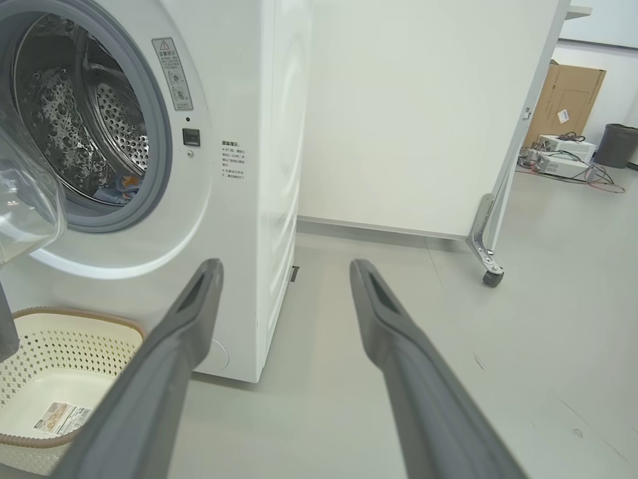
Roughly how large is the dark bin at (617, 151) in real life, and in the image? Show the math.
Actual size ≈ 25.8 cm
Edge pixels: (612, 166), (627, 126)
Size in the image = √((627 − 612)² + (166 − 126)²) = 43 px
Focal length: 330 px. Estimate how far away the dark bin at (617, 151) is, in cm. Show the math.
Distance from the camera = focal length × actual size ÷ size in the image = 330 × 25.8 ÷ 43 = 198.0 cm
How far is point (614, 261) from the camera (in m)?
1.084
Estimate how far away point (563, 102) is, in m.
2.243
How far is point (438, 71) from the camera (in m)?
0.819
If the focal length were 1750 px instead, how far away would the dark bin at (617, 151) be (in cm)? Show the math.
Distance from the camera = focal length × actual size ÷ size in the image = 1750 × 25.8 ÷ 43 = 1050.0 cm
